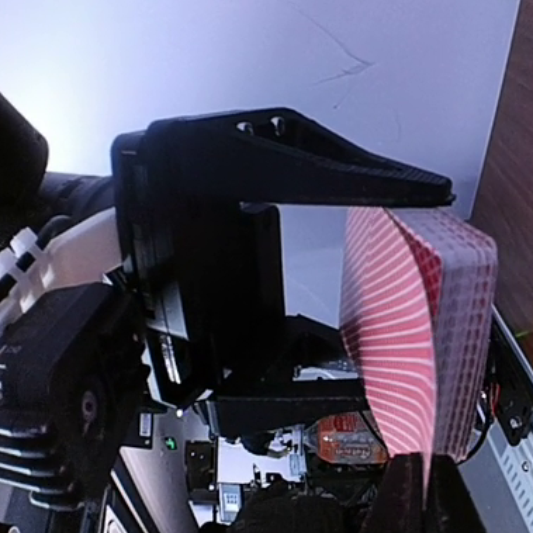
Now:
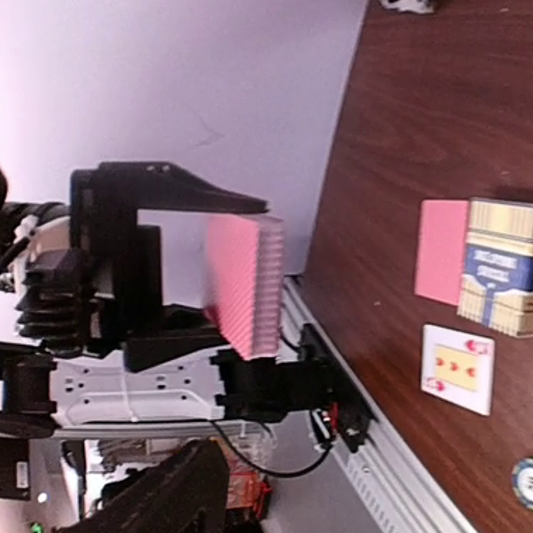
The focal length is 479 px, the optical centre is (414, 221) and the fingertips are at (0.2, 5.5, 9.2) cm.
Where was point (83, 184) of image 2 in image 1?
[132, 159]
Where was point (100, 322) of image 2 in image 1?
[178, 362]
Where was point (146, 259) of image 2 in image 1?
[255, 258]
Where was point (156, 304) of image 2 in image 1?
[276, 315]
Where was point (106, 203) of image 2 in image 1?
[171, 189]
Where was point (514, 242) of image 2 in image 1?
out of view
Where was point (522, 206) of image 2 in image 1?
out of view
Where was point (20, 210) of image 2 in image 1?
[69, 190]
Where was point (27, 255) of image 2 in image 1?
[12, 304]
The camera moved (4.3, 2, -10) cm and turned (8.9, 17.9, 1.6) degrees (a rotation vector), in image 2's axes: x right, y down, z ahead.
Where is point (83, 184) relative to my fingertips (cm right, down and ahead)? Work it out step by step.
Match in image 1: (132, 159)
Lens distortion: too large to triangulate
Depth by eye ≈ 19.8 cm
Right of the camera ≈ -16.5 cm
Down from the camera ≈ -1.8 cm
Offset = (right, down, depth) - fingertips = (-16.5, -1.8, 19.8) - (0.2, 5.5, 9.2) = (-16.7, -7.3, 10.6) cm
Is that point where the fingertips would close? no
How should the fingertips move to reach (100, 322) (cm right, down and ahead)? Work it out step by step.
Match in image 1: (178, 362)
Lens distortion: significant, but it mostly cancels in the depth
With the camera's turn undone = (178, 362) rotated by (-8.9, -17.9, -1.6) degrees = (-73, 510)
Disparity in y = 510 - 322 = 188 px
Pixels from centre = 510 - 221 = 289 px
Depth = (focal length · move down - pixels from centre · move ahead) / disparity = (479 · 2 - 289 · (-10)) / 188 = (958 - (-2890)) / 188 = 3848 / 188 = 20.5 cm
Right of the camera ≈ -16.1 cm
Down from the camera ≈ 5.2 cm
Offset = (right, down, depth) - fingertips = (-16.1, 5.2, 20.5) - (0.2, 5.5, 9.2) = (-16.3, -0.3, 11.3) cm
Is that point where the fingertips would close? no
